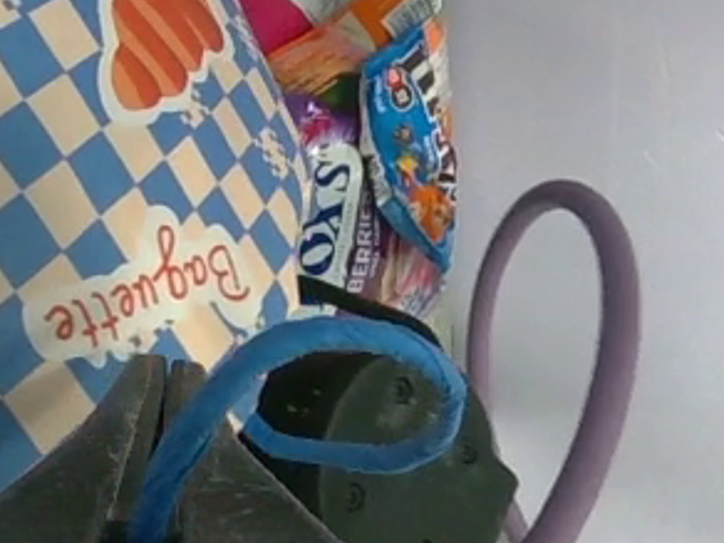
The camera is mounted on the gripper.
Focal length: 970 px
Query: Find the depth of the surface at [524, 283]. Report lengths in meters. Answer in a sentence.
Result: Seen from the camera, the surface at [524, 283] lies at a depth of 0.836 m.
Query: i need the depth for the surface at [633, 122]
Report lengths in meters. Answer in a sentence.
Result: Measured from the camera, the surface at [633, 122] is 0.746 m away.
Query: Give me the depth of the surface at [13, 122]. Report lengths in meters. Answer in a sentence.
Result: The distance from the camera to the surface at [13, 122] is 0.161 m.
Query: How far would I have to move to get from the surface at [524, 283] to the surface at [13, 122] in a straight line in meters? Answer in a sentence.
Result: The real-world distance between the surface at [524, 283] and the surface at [13, 122] is approximately 0.703 m.
Query: Estimate how far the surface at [363, 65] lies from the surface at [331, 177] in the physical scene. Report lengths in meters. Answer in a sentence.
Result: The actual distance between the surface at [331, 177] and the surface at [363, 65] is close to 0.059 m.
Query: Camera-to-surface at [536, 137] range in meters? Answer in a sentence.
Result: The distance between the lens and the surface at [536, 137] is 0.788 m.
Query: Looking at this photo, what's the depth of the surface at [331, 177] in meters? Answer in a sentence.
Result: The photo places the surface at [331, 177] at a depth of 0.473 m.
